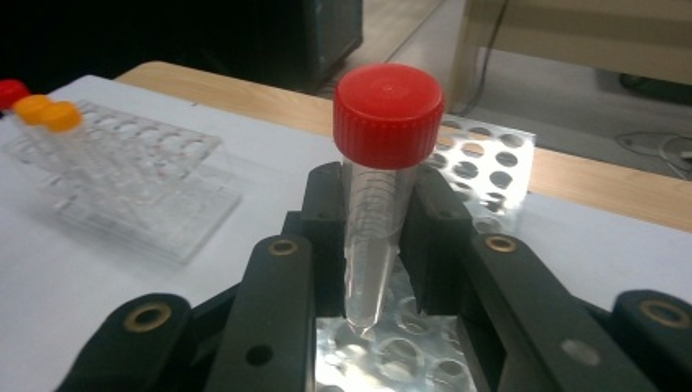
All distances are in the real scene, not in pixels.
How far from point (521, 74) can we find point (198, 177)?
2058mm

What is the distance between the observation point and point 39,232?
0.312m

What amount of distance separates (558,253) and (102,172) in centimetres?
36.0

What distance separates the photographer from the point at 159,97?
1.535 ft

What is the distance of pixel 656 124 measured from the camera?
157.9 centimetres

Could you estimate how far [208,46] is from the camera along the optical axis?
131.5 centimetres

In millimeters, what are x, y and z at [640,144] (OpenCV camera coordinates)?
(1242, -216, 1481)

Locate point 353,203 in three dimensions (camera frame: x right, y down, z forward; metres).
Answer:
(0.002, 0.002, 0.076)

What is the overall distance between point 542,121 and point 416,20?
1.324 m

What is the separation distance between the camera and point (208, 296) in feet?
0.873

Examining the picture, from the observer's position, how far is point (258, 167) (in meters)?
0.367

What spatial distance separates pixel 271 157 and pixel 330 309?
0.311 metres

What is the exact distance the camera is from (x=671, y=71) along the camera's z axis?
1154 millimetres

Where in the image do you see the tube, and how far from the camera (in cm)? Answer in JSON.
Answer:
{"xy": [379, 203], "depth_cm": 7.4}

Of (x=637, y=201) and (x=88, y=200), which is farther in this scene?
(x=637, y=201)

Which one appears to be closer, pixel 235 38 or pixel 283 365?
pixel 283 365

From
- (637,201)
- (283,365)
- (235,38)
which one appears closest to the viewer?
(283,365)

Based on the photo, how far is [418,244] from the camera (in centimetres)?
8.3
